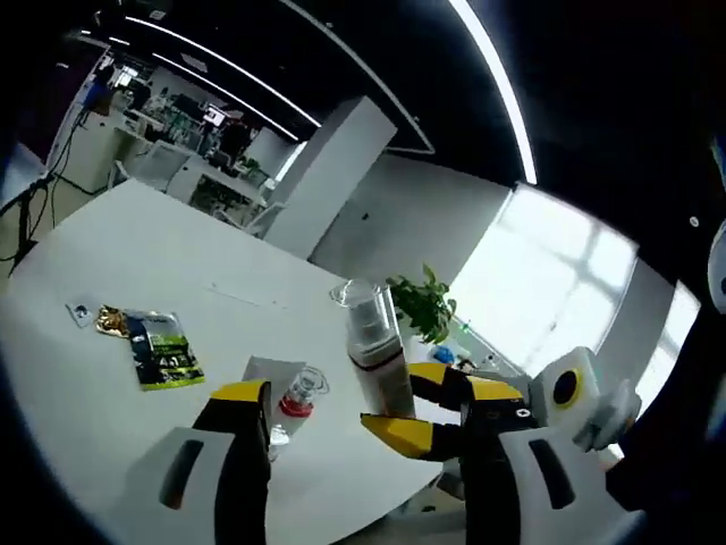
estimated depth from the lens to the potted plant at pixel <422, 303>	103.9 centimeters
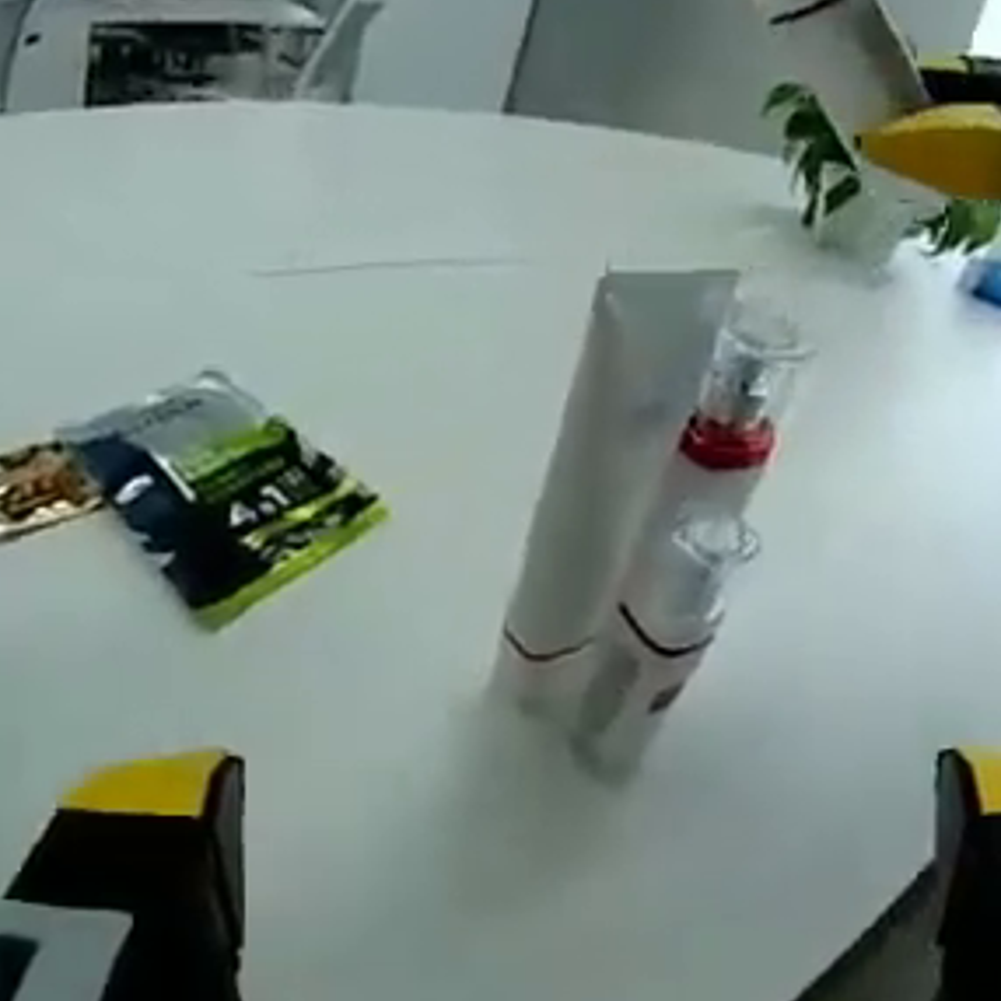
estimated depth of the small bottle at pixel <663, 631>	23.2 centimeters
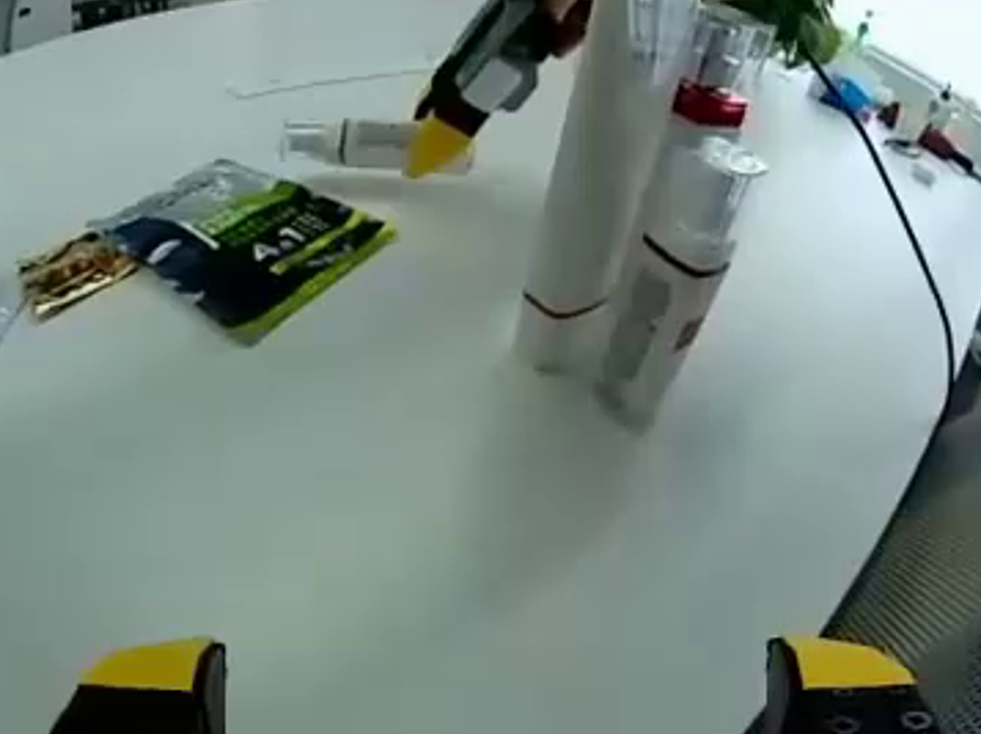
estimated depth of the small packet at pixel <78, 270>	25.9 centimeters
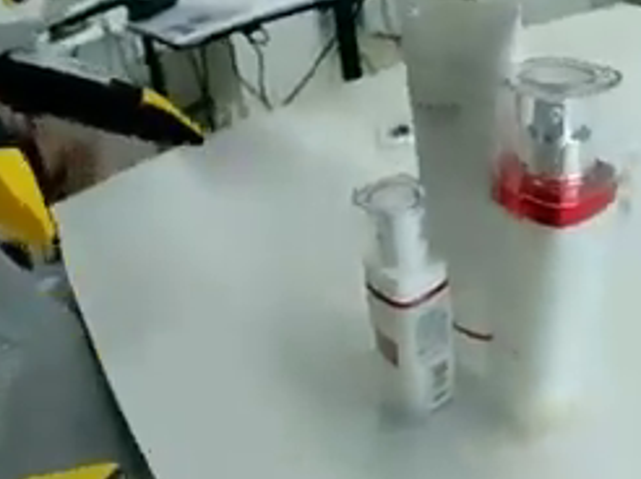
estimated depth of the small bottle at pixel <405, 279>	21.3 centimeters
